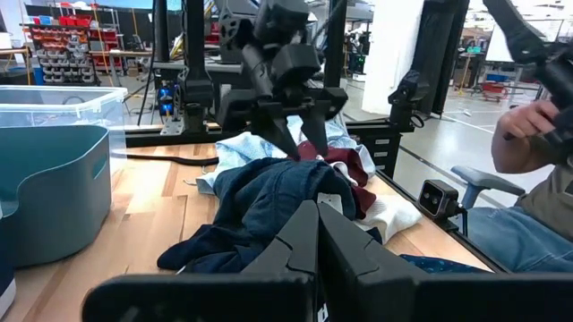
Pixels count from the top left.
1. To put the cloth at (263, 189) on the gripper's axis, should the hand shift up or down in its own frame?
It's down in the gripper's frame.
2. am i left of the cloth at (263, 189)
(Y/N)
N
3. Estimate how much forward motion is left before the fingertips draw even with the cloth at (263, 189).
It's 0.216 m.
